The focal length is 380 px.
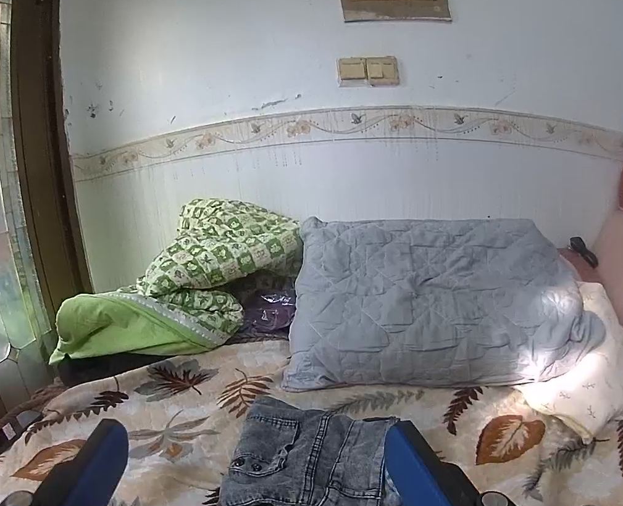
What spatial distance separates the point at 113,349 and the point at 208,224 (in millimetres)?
420

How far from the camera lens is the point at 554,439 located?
19.43 inches

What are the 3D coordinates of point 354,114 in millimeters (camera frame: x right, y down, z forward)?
(135, -407, 1057)

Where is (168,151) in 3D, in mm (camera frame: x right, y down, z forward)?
(-463, -355, 1180)

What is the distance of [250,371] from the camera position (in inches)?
29.82

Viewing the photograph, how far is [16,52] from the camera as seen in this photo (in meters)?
0.866

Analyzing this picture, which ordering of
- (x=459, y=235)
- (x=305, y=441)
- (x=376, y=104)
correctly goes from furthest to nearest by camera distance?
(x=376, y=104) → (x=459, y=235) → (x=305, y=441)

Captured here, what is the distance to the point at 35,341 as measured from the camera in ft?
3.207

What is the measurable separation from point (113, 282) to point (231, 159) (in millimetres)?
679

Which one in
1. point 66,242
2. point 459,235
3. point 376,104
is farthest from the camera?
point 66,242

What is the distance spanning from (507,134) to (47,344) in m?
1.608

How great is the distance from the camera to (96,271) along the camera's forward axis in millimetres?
1334

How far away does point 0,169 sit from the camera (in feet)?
2.833

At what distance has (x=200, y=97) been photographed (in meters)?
1.122

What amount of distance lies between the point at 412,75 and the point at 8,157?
1243 mm

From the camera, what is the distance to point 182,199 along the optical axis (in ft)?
3.956

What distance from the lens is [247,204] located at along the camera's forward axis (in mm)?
1088

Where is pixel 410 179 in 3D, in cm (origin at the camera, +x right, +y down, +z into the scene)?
(28.8, -21.7, 106.6)

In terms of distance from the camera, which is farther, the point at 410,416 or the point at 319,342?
the point at 319,342

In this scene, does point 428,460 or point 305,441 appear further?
point 305,441

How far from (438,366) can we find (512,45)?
969 mm

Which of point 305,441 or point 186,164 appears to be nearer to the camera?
point 305,441

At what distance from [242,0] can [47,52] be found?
2.365 feet
